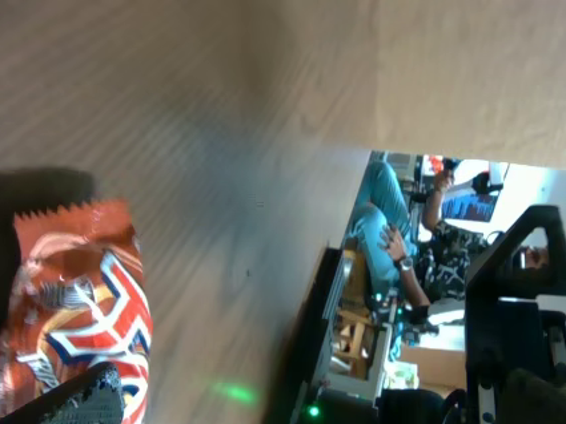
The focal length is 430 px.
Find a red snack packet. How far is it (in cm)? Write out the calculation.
Pixel: (80, 324)
Edge pixels: (5, 325), (149, 343)
Span in the image = sqrt((149 - 5)^2 + (343 - 325)^2) = 145 px
Physical span: about 3.8 cm
Depth = focal length * physical span / span in the image = 430 * 3.8 / 145 = 11.3 cm
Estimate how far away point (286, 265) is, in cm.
38.0
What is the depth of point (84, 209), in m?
0.121
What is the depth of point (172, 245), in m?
0.196
